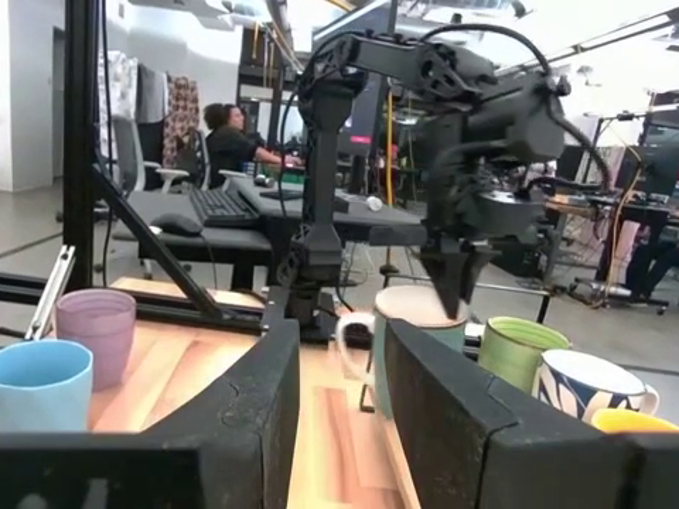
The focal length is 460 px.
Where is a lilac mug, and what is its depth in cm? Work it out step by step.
Position in the image: (98, 310)
Edges: (95, 289), (95, 389)
Apparent size = 389 - 289 = 100 px
True size ≈ 11.8 cm
Distance from the camera = focal length × true size / apparent size = 460 × 11.8 / 100 = 54.3 cm
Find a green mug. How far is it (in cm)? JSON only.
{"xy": [406, 303], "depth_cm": 51.3}
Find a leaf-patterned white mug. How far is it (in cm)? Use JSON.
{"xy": [582, 383], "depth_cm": 38.7}
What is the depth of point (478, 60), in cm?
46.1
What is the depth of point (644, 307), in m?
3.985
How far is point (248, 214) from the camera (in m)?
1.164
